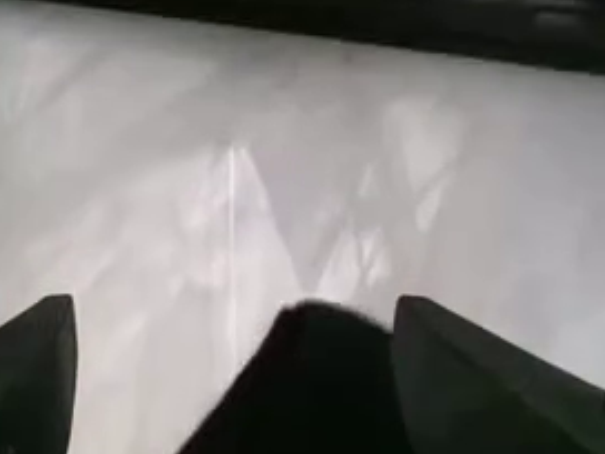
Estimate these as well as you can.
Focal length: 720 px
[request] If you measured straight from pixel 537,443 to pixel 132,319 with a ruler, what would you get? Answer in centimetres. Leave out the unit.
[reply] 11.2
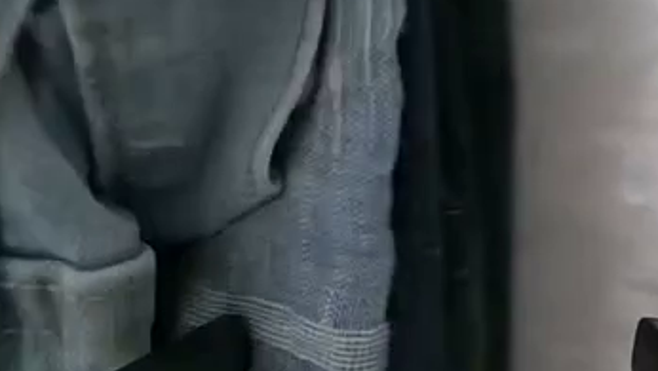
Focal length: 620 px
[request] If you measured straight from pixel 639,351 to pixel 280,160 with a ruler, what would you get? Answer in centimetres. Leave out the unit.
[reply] 6.8
